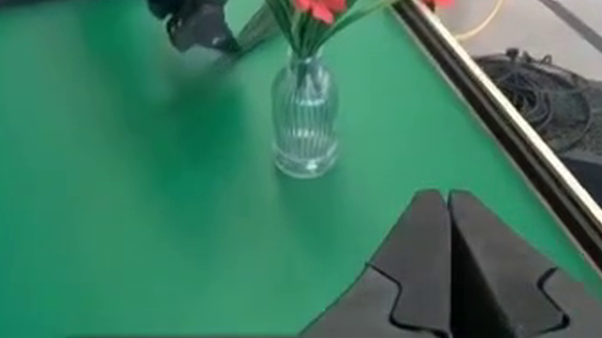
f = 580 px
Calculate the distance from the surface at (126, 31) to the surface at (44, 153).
20.6 cm
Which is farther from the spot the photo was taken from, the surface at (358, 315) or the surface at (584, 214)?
the surface at (584, 214)
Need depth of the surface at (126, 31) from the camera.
73.2 cm
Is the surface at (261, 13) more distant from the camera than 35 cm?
yes
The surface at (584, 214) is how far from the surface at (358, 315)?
51.4 cm
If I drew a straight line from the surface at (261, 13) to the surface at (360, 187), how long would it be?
30.3 cm
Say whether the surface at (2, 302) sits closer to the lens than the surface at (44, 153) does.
yes
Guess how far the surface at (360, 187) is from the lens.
55.8 cm
